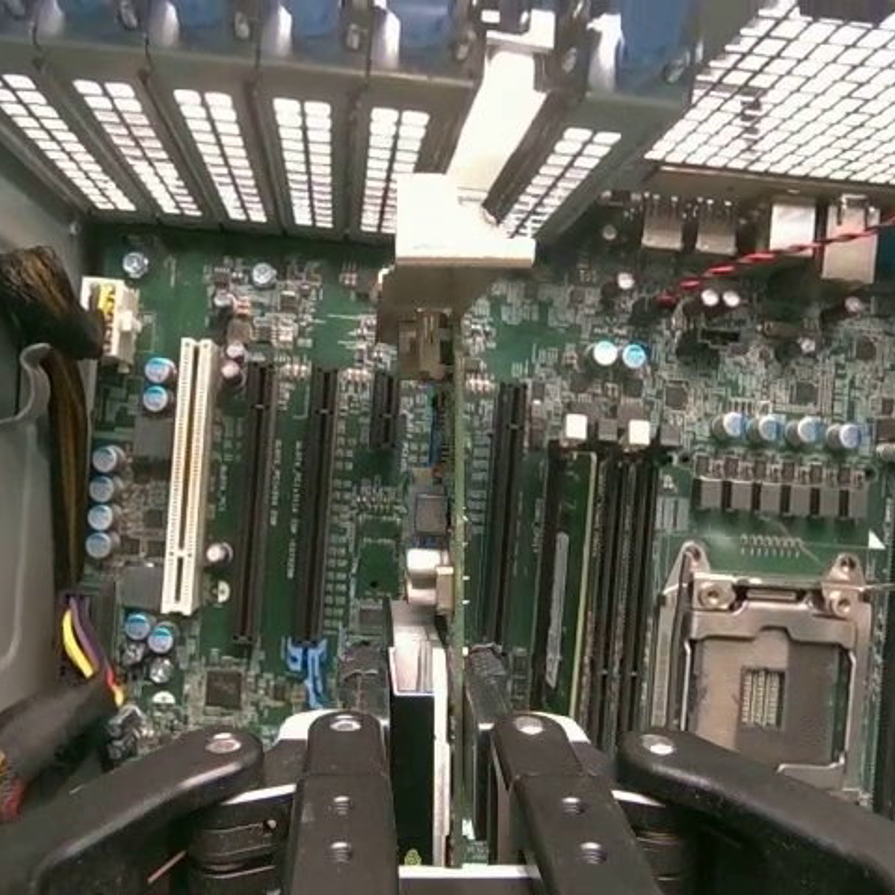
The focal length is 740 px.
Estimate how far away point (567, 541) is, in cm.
22.5
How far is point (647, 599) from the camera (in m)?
0.246
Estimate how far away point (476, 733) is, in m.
0.116
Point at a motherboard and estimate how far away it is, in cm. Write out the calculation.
Location: (633, 495)
Edges: (90, 514), (894, 520)
Apparent size = sqrt((894 - 90)**2 + (520 - 514)**2) = 804 px
True size ~ 27.2 cm
Depth = focal length * true size / apparent size = 740 * 27.2 / 804 = 25.0 cm
